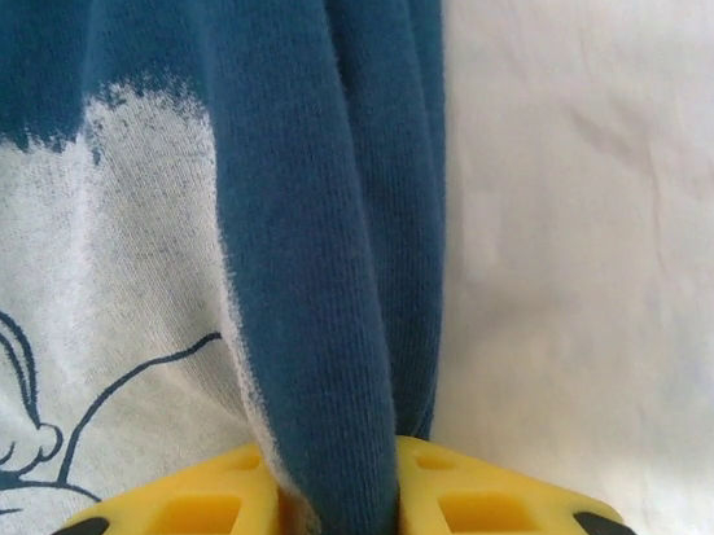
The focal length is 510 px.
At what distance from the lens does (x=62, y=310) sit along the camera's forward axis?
4.06 inches

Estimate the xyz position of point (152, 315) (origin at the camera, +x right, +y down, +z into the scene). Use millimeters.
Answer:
(-41, 10, 99)

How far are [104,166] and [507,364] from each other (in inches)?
3.29

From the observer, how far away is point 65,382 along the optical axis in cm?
10.4

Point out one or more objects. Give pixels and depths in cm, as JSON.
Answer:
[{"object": "bunched shirt", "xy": [316, 218], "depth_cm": 7.4}]

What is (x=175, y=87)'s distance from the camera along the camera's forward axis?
0.092 metres

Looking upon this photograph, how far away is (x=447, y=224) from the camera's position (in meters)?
0.086

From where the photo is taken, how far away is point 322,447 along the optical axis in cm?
7.1

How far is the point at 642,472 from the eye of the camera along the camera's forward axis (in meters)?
0.082

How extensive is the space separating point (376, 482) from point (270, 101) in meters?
0.057

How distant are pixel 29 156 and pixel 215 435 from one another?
0.229ft

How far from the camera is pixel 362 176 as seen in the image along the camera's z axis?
0.082 metres

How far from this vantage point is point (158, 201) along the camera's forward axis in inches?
3.79

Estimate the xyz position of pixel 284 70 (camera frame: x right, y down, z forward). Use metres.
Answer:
(-0.011, -0.029, 0.074)

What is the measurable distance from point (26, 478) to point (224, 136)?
0.091 meters
